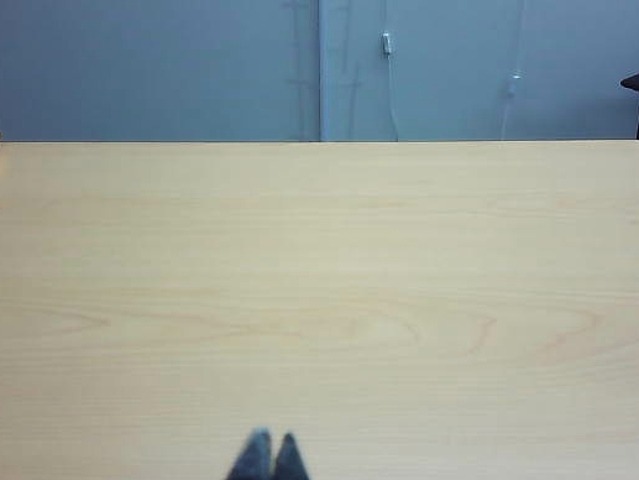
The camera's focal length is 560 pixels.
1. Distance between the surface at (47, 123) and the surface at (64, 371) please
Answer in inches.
70.5
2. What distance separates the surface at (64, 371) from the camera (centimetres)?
35.0
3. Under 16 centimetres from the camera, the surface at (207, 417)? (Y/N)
N
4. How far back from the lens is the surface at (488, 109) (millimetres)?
1831
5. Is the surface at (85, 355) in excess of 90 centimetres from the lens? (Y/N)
N
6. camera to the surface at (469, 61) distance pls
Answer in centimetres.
176.6
